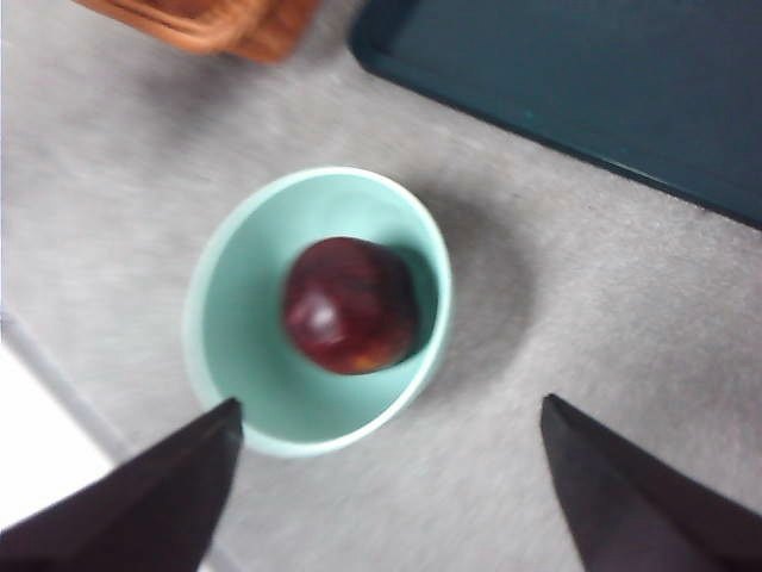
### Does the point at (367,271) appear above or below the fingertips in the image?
Above.

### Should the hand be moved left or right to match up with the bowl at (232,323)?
Left.

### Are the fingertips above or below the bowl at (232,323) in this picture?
Below.

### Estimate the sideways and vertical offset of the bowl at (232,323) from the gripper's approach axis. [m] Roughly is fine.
Left by 0.07m, down by 0.04m.

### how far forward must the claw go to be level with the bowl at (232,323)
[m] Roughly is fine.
0.12m.

